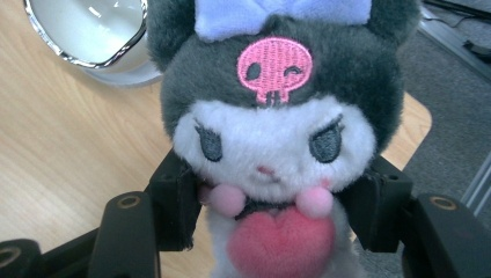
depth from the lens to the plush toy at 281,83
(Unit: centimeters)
6.4 cm
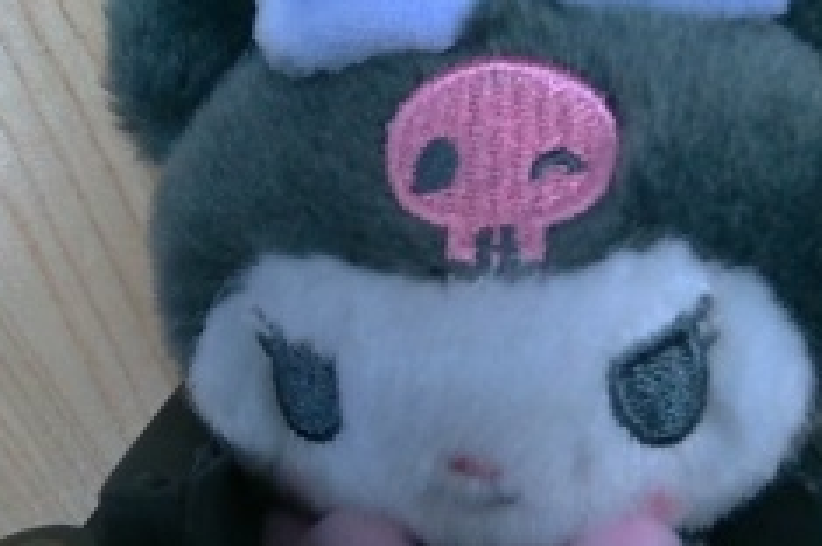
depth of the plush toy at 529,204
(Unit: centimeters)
6.1 cm
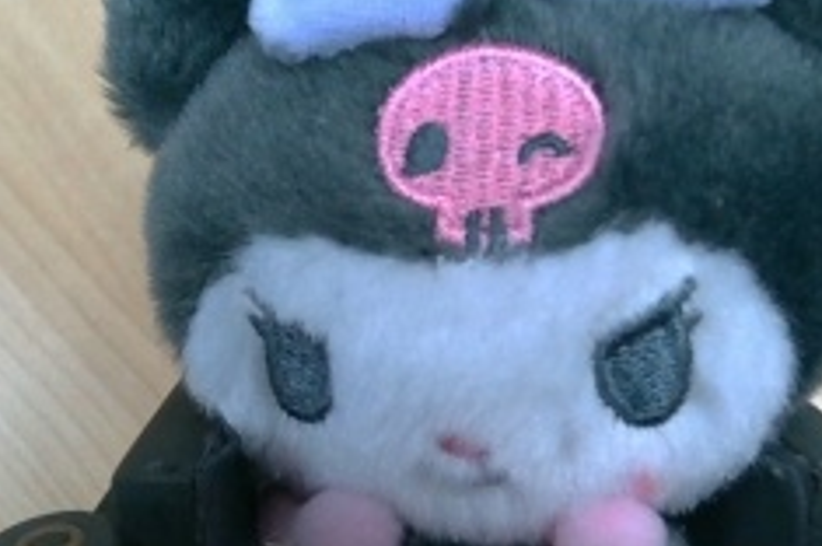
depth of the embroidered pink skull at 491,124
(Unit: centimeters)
6.2 cm
